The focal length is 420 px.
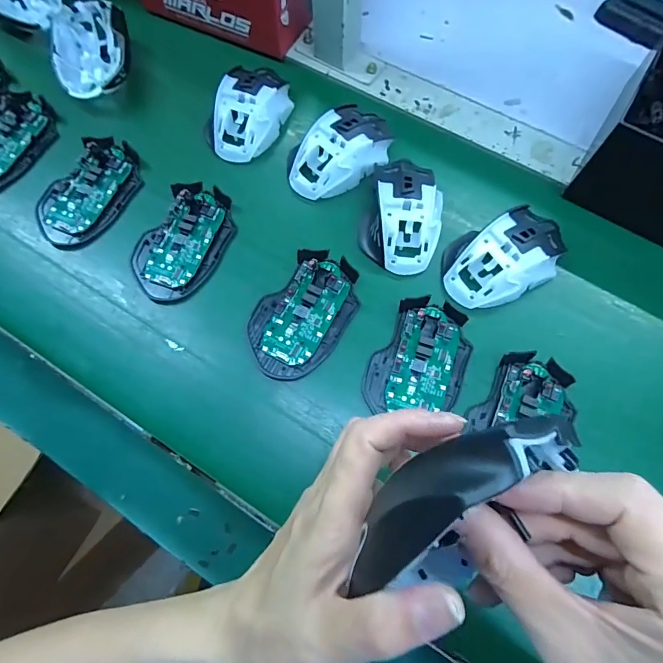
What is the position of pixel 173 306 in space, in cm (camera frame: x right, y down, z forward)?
(-13.6, -2.2, 36.4)

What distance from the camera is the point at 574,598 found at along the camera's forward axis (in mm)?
134

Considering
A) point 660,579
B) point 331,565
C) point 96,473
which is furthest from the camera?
point 96,473

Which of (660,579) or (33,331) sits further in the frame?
(33,331)

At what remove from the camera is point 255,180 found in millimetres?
411

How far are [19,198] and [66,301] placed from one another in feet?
0.40

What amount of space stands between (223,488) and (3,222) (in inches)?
12.61

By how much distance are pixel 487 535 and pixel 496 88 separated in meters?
0.48

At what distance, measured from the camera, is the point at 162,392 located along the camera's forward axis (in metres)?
0.34

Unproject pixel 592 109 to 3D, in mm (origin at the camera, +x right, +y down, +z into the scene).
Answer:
(276, -234, 446)

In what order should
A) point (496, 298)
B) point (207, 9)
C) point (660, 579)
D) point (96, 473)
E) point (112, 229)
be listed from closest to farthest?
point (660, 579) → point (96, 473) → point (496, 298) → point (112, 229) → point (207, 9)

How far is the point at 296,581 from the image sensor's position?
0.540ft

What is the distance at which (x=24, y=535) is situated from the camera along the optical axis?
1.639ft

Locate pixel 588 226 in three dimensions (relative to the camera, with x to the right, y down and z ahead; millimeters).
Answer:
(244, -100, 399)

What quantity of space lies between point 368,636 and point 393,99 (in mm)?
470

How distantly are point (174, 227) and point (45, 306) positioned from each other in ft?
0.42

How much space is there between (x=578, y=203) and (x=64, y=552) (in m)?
0.76

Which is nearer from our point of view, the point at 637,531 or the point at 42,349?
the point at 637,531

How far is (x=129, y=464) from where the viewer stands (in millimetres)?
322

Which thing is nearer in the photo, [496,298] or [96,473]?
[96,473]

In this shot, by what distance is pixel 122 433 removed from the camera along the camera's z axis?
330 mm

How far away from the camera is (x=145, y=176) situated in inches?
15.91

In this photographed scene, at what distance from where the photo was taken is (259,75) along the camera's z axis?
1.369 ft
